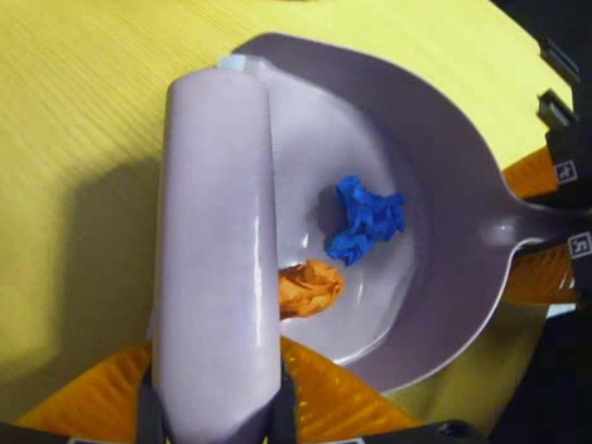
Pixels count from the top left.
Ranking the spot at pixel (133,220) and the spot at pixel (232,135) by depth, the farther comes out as the spot at pixel (133,220).
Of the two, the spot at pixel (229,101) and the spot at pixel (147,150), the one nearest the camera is the spot at pixel (229,101).
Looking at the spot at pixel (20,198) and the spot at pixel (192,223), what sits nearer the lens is the spot at pixel (192,223).
